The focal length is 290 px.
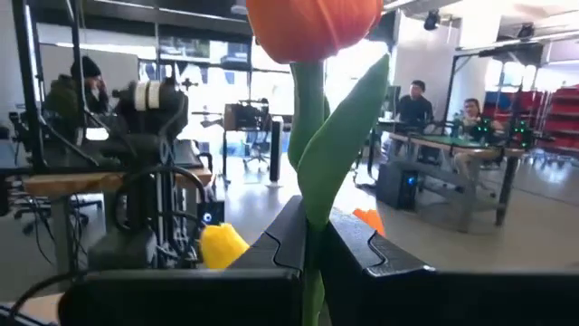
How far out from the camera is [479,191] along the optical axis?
302.3cm

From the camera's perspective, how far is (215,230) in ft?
0.693

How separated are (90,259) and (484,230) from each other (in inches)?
131.73

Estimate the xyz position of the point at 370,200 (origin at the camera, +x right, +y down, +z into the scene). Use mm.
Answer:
(963, 468, 3443)

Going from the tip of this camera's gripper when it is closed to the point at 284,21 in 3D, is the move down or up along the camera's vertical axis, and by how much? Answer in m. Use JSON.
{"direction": "up", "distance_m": 0.056}

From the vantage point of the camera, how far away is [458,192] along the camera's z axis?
3001 millimetres

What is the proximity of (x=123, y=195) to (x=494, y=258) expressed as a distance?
2816 millimetres

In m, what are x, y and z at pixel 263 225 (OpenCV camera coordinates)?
(-0.222, 0.589, 2.698)

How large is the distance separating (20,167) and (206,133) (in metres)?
2.850

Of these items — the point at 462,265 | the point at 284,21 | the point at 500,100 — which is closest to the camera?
the point at 284,21

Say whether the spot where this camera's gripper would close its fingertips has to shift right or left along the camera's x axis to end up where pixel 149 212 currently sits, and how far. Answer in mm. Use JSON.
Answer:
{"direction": "left", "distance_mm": 177}

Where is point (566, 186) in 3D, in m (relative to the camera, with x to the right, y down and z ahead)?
(3.912, 0.361, 4.094)

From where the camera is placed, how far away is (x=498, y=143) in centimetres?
284.1

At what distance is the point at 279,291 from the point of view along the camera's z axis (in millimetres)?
34

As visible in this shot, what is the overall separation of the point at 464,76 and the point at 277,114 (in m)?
2.469

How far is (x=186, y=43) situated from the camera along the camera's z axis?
420.3 centimetres

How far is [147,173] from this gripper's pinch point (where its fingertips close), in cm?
29.7

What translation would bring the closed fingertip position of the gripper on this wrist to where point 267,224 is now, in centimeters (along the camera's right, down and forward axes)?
(-20.1, 56.8, 261.6)

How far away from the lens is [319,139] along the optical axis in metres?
0.081

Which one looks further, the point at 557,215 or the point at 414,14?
the point at 414,14

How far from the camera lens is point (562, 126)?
4.482m

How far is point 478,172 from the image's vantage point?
279.4 centimetres

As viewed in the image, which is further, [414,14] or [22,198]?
[414,14]

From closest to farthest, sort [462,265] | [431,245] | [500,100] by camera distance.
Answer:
[462,265] → [431,245] → [500,100]

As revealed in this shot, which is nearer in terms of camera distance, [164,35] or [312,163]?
[312,163]

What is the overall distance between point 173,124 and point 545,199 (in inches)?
192.40

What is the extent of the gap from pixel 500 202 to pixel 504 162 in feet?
1.357
